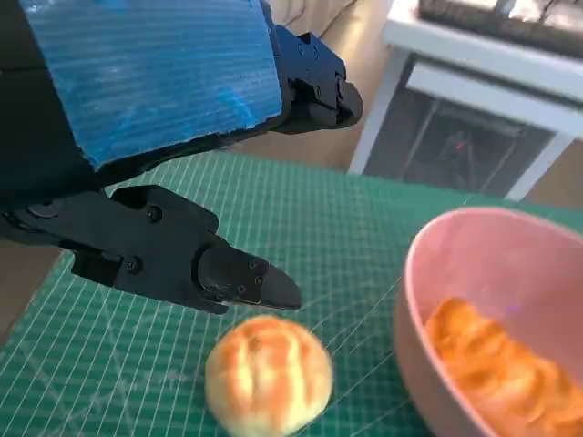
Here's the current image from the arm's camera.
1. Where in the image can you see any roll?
x=270, y=373
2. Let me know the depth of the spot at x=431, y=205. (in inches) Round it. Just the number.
17
